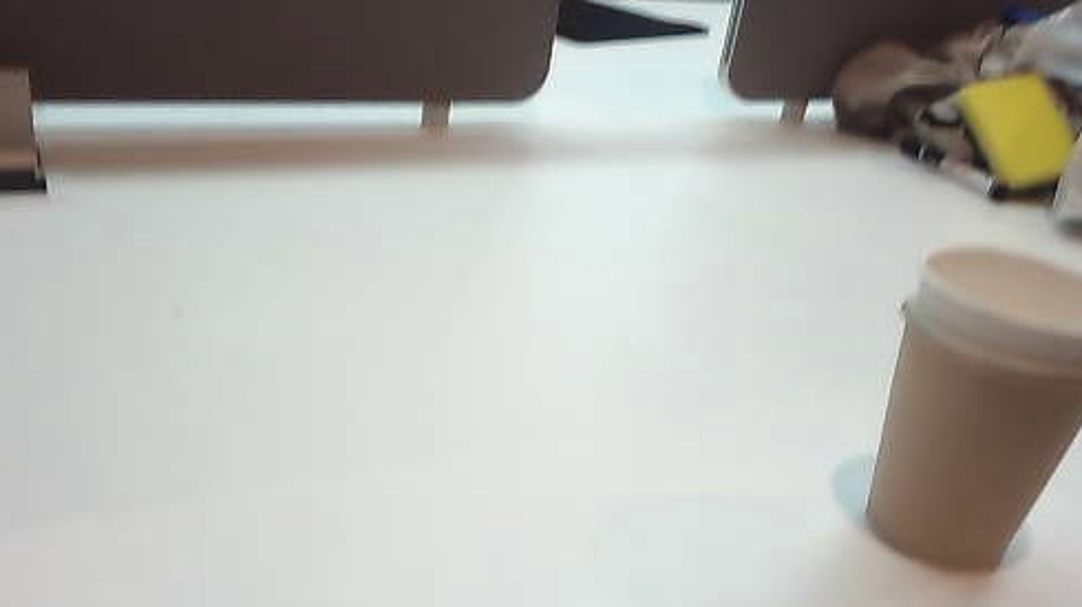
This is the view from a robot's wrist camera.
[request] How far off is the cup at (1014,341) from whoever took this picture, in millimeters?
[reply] Maybe 336 mm.
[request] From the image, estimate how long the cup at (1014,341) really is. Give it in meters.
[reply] Probably 0.12 m.
